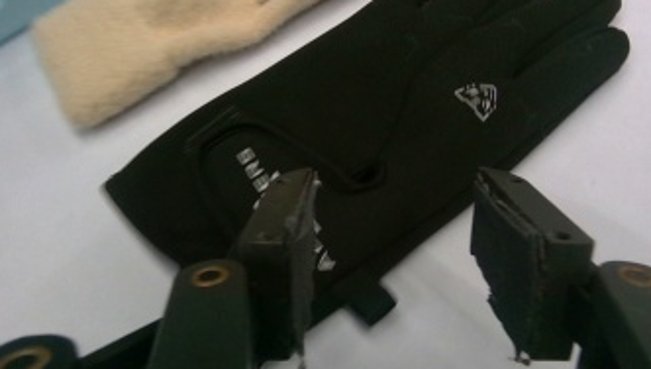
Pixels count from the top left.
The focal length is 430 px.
1. Can you tell how far point (x=134, y=277) is from the camera?
about 162 millimetres
2. Is the black fabric glove at (x=385, y=108) out past 66 millimetres from the camera? Return a boolean.
true
3. How far from the camera would you say point (x=624, y=57) is?
about 160 millimetres
